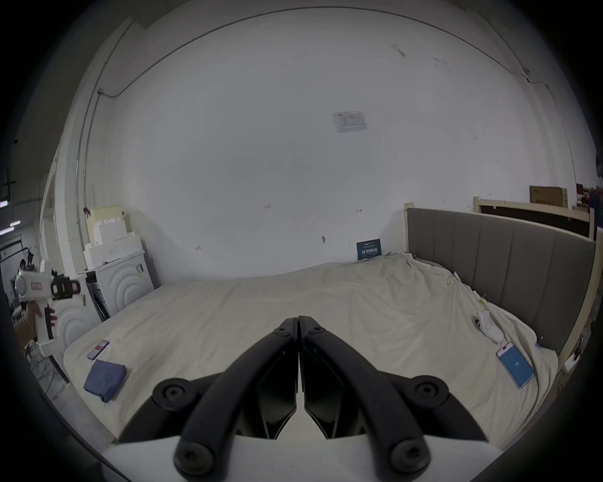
Q: How far is the spot at pixel <296, 98> beyond the spot at pixel <380, 334> as seen from the camera in centimeters?
A: 54.0 cm
Q: Depth of the spot at pixel <360, 181> from the viewer in centimeters?
A: 110.7 cm
Q: Is the distance from the camera to the spot at pixel <193, 373> greater than the distance to the spot at pixel <316, 155>? True or false?
A: false
Q: What's the camera depth reading for the spot at pixel <157, 213> in centimeters?
A: 122.9 cm
